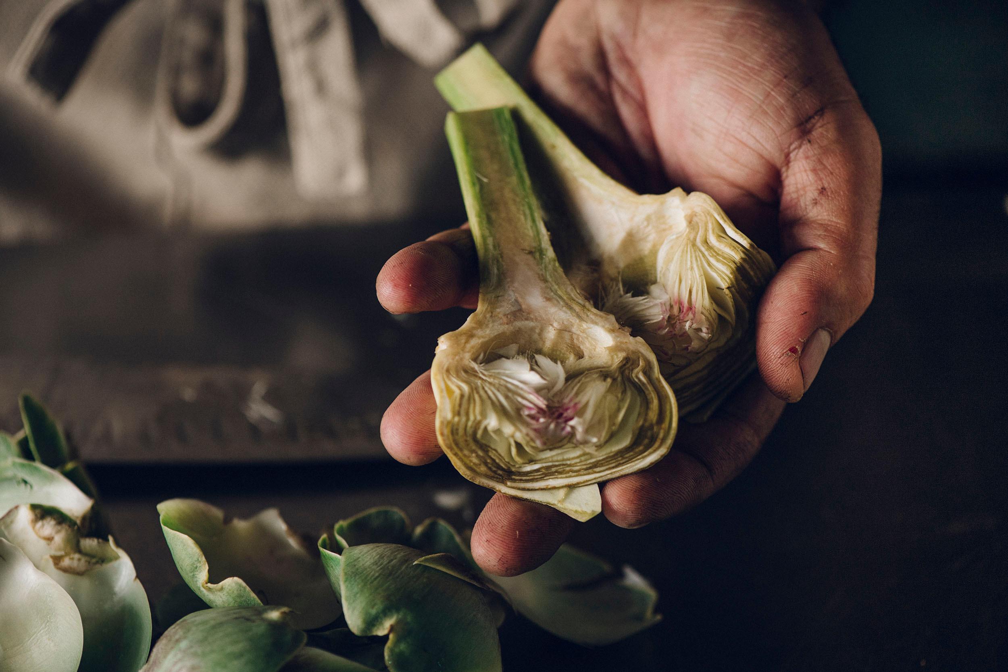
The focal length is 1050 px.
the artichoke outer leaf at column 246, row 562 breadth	3 centimeters
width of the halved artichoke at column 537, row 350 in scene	5 centimeters
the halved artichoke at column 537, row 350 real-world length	11 centimeters
